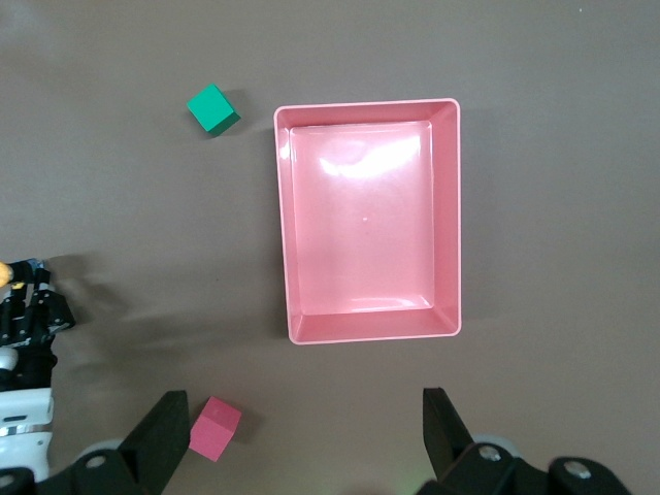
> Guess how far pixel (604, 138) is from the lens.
0.615 m
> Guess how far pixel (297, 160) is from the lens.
0.616 m
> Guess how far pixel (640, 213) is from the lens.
0.634 m
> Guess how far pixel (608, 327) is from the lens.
0.663 m
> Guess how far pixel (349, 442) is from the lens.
0.692 m
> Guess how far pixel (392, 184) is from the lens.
0.623 m
